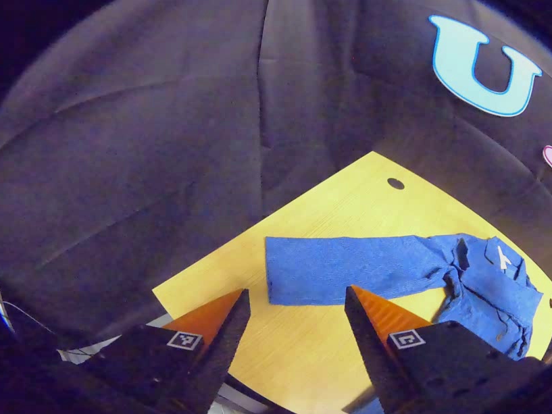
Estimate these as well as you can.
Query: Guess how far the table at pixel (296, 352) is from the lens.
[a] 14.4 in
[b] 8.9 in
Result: [b]
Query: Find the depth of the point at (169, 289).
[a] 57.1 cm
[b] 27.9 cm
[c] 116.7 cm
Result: [b]
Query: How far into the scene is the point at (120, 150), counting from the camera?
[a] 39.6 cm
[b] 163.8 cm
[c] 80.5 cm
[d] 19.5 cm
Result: [a]
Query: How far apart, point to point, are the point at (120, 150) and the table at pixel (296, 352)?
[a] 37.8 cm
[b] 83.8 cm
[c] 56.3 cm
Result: [c]
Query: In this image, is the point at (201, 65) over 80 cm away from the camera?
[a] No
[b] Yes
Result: [a]
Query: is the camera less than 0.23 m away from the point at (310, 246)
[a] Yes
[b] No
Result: [b]
